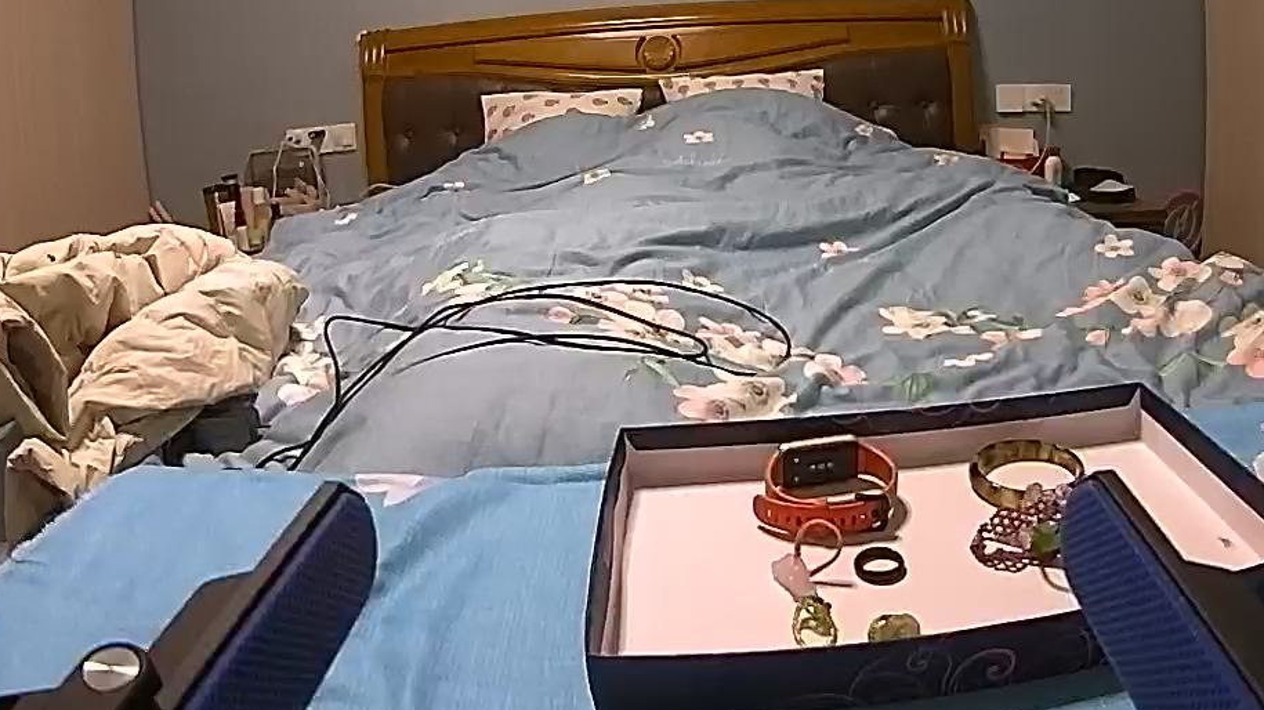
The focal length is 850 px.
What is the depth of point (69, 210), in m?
2.106
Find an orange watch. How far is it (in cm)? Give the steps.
Pixel: (824, 473)
Edges: (763, 489), (896, 483)
Apparent size = √((896 − 763)² + (489 − 483)²) = 133 px
Physical size ≈ 6.8 cm
Depth = focal length × physical size / apparent size = 850 × 6.8 / 133 = 43.5 cm
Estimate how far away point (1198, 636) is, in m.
0.072
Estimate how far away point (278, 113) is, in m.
2.500
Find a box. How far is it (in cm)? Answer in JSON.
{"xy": [701, 666], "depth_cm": 26.1}
